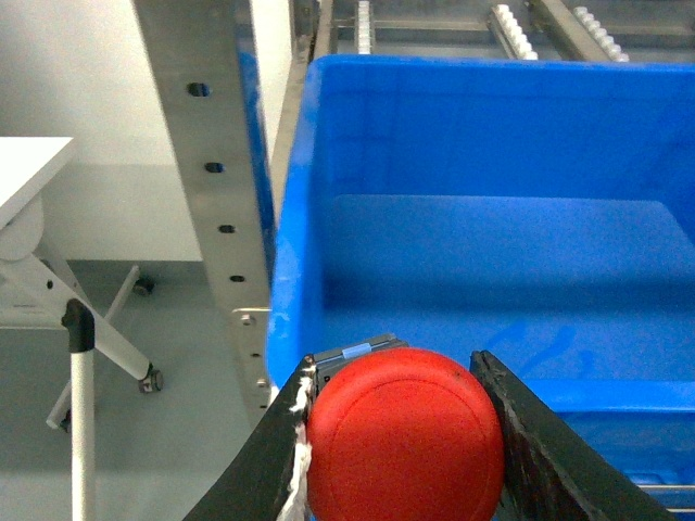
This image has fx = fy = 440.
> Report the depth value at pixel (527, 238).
About 18.8 inches.
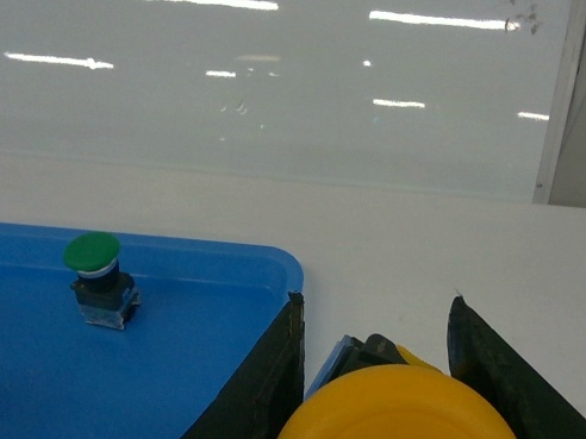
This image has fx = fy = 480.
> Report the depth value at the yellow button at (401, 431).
About 2.5 inches.
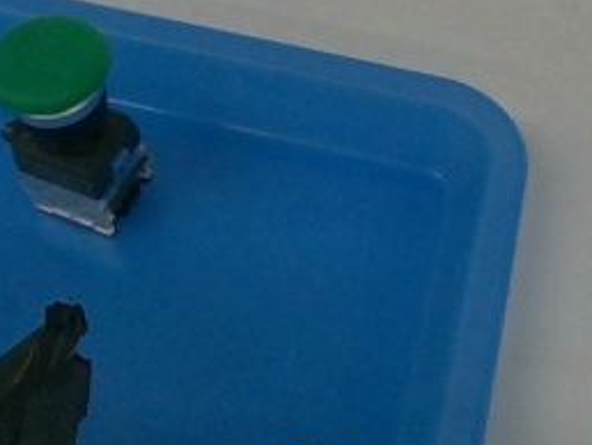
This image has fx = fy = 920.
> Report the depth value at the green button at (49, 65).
About 11.1 inches.
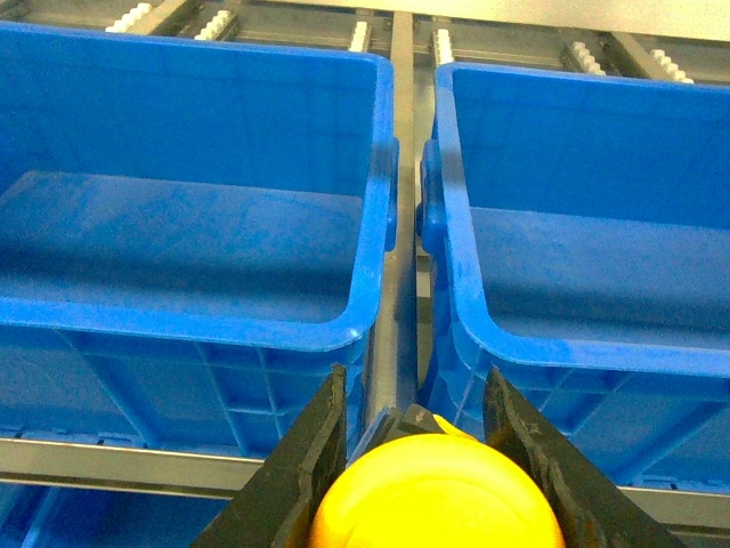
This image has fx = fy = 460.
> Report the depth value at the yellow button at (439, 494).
About 2.6 inches.
